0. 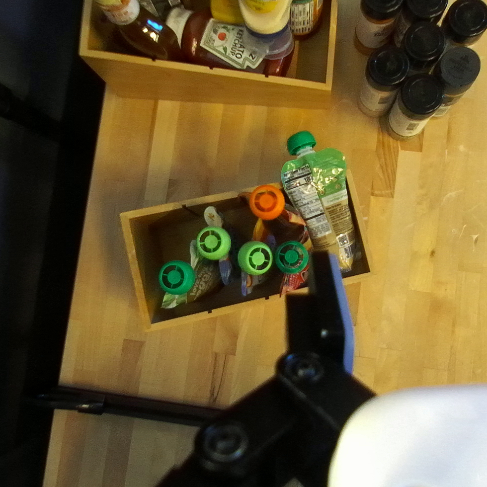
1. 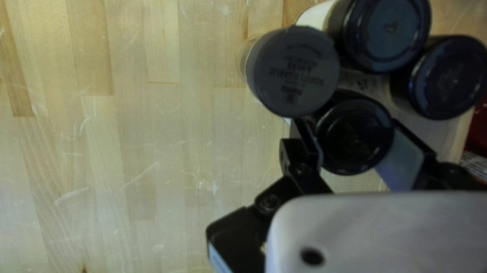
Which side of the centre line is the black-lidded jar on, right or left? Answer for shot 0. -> Right
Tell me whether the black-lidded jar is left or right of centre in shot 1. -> Right
